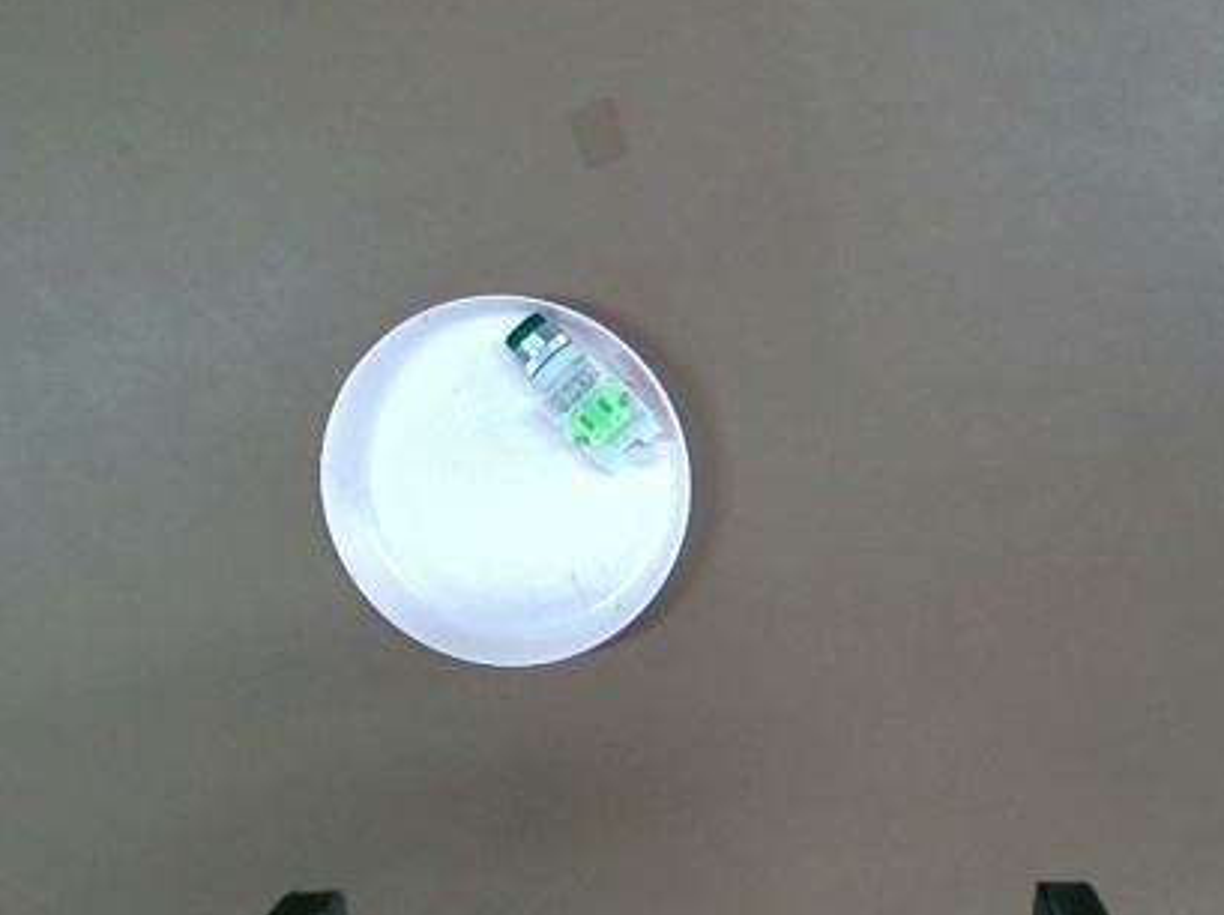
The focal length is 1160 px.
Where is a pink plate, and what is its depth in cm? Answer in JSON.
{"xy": [450, 569], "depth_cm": 59.4}
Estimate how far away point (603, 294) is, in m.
0.575
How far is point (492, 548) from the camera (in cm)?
59.2
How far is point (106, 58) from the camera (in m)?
0.574
